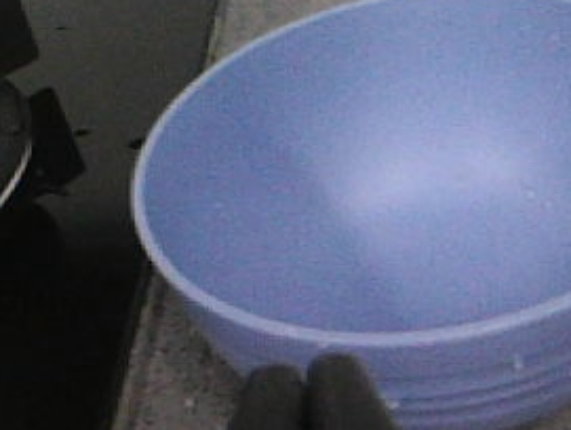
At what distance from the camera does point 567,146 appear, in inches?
Maybe 12.3 inches.

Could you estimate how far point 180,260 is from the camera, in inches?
10.8 inches or so.

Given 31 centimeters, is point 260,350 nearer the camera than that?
yes

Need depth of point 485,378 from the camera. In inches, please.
About 8.6 inches.

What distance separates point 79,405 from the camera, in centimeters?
That's 31.0 centimeters.

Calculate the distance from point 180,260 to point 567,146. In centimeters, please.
About 12.4 centimeters.

